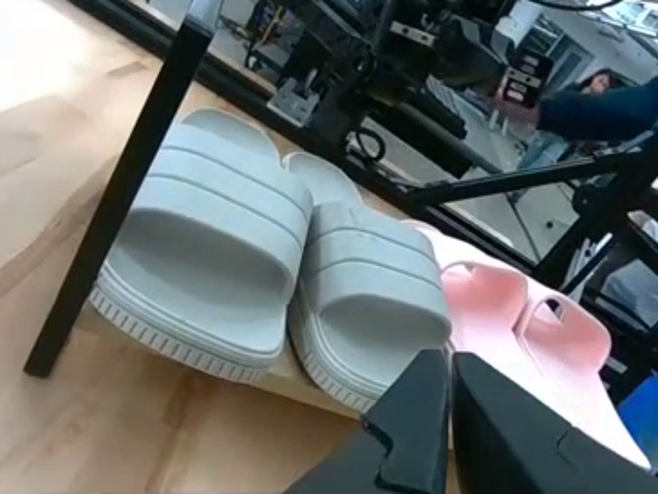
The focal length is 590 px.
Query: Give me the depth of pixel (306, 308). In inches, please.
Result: Close to 11.5 inches.
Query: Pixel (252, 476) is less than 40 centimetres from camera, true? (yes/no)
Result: Yes.
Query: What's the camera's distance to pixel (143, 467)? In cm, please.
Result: Its depth is about 25.1 centimetres.
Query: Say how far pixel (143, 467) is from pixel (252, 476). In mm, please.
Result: 50 millimetres
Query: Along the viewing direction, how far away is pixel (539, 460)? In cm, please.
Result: I'd say 6.2 centimetres.
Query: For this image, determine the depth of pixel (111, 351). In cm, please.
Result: The camera is 28.5 centimetres from pixel (111, 351).
